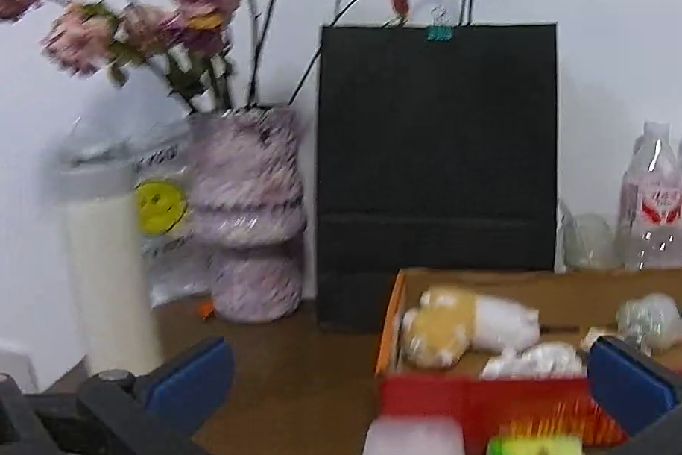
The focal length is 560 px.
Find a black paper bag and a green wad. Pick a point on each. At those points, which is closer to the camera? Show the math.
Black paper bag: pixel (437, 165), depth ≈ 57.2 cm
Green wad: pixel (651, 318), depth ≈ 50.0 cm
Compare the depths: 50.0 < 57.2
Closer: green wad
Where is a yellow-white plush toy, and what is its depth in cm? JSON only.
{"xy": [461, 327], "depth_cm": 50.1}
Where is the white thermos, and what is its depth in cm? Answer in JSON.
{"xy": [106, 277], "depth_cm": 35.0}
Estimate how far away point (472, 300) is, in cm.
53.8
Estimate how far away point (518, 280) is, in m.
0.57
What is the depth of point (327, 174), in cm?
57.6
